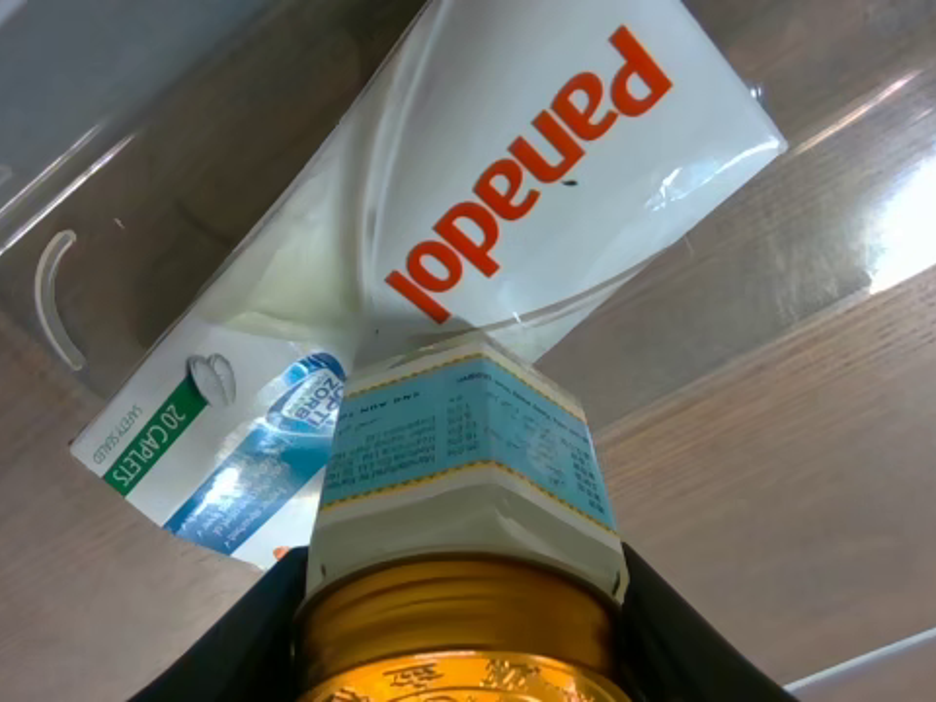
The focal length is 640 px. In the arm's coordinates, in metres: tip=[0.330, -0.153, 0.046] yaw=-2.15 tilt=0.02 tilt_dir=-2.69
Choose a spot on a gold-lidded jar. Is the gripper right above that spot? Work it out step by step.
Gold-lidded jar: at (453, 626)
Going straight down, the gripper lands at: (459, 384)
Offset right in the picture ≈ -0.001 m
Offset up in the picture ≈ 0.020 m (measured in the arm's xy plane; from this camera angle, the point appears below the landing spot)
Picture right, in the arm's axes = (cos(yaw), sin(yaw)) = (cos(-2.15), sin(-2.15)) = (-0.547, -0.837)
Picture up, in the arm's axes = (-sin(yaw), cos(yaw)) = (0.837, -0.547)
Move = offset right × picture right + offset up × picture up = -0.001 × (-0.547, -0.837) + 0.020 × (0.837, -0.547) = (0.017, -0.010) m
Target = tip + move = (0.330, -0.153) + (0.017, -0.010) = (0.347, -0.163) m
Distance to move = √(0.017² + (-0.010)²) = 0.01972 m
Lined up (within 0.02 m)? 0.01972 < 0.02, so yes
